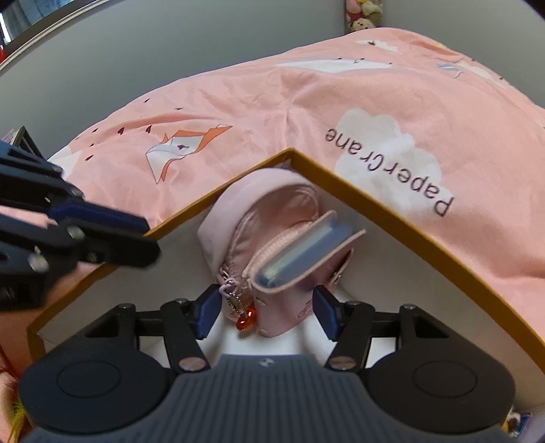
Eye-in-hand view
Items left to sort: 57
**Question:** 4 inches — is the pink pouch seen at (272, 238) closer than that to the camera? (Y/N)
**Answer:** N

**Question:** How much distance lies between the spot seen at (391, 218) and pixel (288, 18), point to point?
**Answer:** ~62.8 inches

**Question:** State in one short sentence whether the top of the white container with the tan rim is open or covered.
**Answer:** The top of the container is open.

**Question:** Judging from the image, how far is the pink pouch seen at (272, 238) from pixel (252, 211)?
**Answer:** ~0.8 inches

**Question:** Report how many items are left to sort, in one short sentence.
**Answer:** There are 57 items left to sort.

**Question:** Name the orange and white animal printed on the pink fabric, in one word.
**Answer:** Fox

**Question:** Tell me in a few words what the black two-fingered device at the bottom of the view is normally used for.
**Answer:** grasping and moving objects

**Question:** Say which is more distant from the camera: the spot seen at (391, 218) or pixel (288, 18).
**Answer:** Pixel (288, 18)

